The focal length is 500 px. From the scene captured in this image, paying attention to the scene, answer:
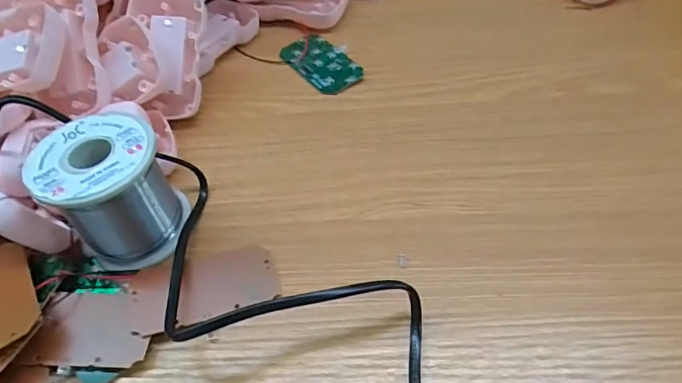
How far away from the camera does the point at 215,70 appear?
390 mm

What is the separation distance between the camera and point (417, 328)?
23.5 centimetres

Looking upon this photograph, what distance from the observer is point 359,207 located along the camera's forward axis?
0.954 ft

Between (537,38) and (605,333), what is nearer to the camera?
(605,333)

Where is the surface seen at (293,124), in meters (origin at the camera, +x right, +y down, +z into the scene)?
(-0.033, -0.047, 0.346)

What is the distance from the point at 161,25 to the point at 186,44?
0.067 feet

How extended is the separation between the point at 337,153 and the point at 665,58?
0.24 m

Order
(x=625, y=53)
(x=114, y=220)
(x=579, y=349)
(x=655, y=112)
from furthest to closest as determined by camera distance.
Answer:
1. (x=625, y=53)
2. (x=655, y=112)
3. (x=114, y=220)
4. (x=579, y=349)

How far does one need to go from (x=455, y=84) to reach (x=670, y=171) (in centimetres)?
14.3

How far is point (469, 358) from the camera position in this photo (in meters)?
0.23

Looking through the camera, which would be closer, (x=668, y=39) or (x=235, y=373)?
(x=235, y=373)

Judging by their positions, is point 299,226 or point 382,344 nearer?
point 382,344

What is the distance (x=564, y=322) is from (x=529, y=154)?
0.11 m

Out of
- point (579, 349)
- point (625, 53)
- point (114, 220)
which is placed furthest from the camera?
point (625, 53)

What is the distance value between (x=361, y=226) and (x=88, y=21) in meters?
0.22

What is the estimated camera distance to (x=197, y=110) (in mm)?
348

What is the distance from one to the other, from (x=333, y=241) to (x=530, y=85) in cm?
18.2

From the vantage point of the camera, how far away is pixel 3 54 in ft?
1.04

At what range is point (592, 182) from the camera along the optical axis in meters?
0.28

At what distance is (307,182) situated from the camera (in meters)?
0.31

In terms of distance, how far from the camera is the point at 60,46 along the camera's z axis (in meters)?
0.31

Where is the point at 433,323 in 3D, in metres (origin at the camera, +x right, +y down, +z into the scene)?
(0.045, 0.064, 0.241)

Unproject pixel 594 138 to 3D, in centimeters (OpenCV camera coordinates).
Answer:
(15.8, -3.3, 30.8)
